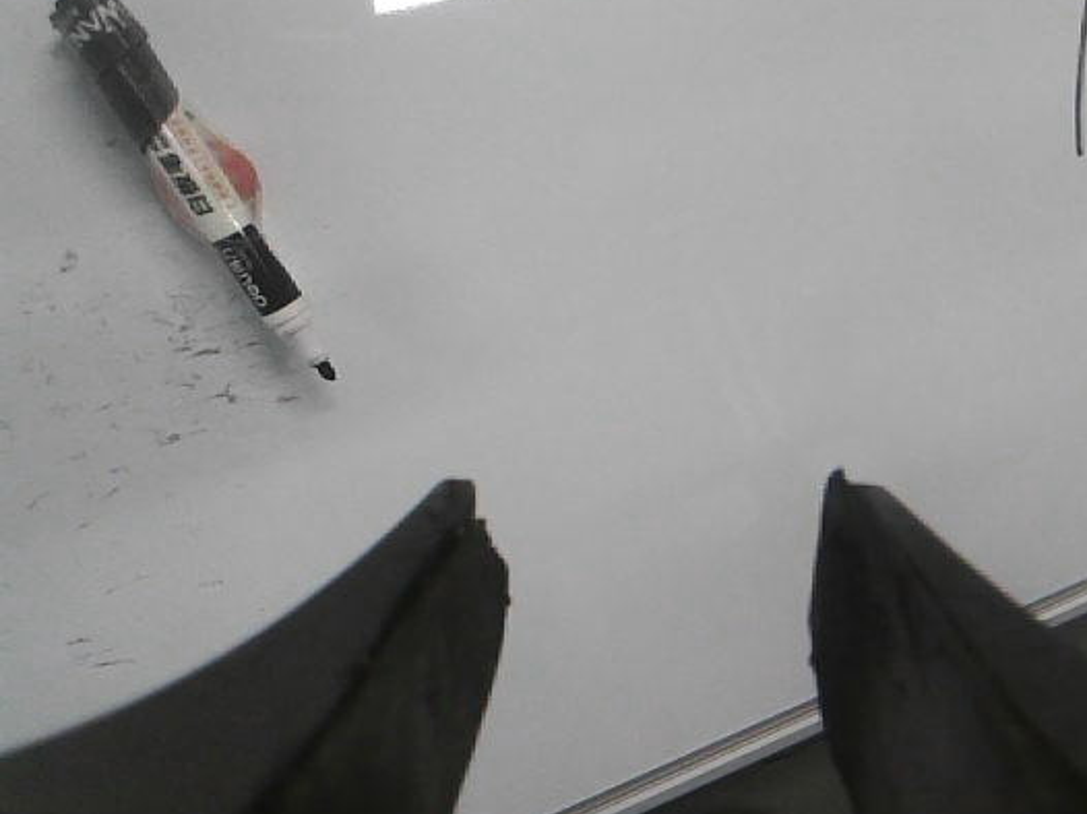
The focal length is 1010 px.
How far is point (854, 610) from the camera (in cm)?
11.1
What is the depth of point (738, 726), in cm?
46.2
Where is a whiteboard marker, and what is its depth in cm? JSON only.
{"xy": [203, 178], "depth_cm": 31.2}
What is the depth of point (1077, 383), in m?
0.467
